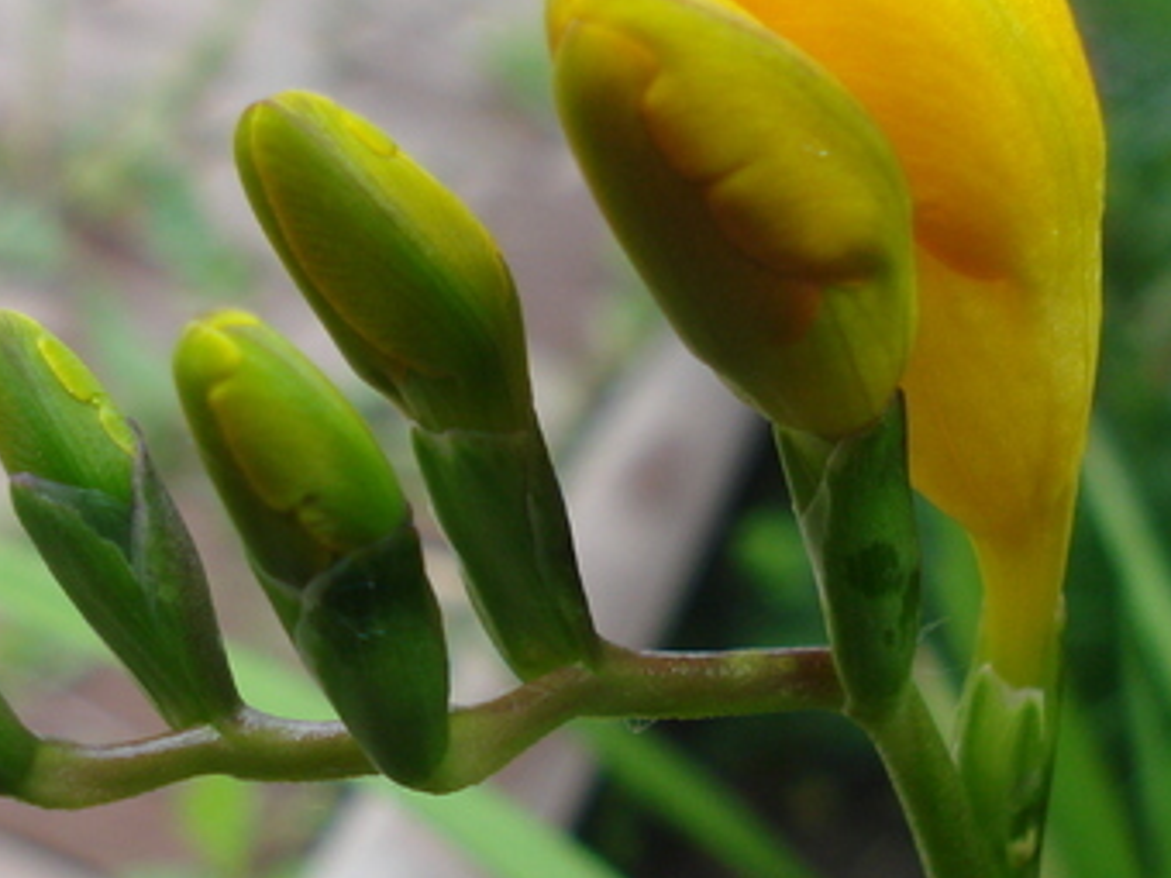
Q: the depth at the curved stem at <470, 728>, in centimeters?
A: 12 centimeters
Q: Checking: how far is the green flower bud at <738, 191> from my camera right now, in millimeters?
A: 109 millimeters
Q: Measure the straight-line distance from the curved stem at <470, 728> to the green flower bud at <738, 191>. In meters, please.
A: 0.03 meters
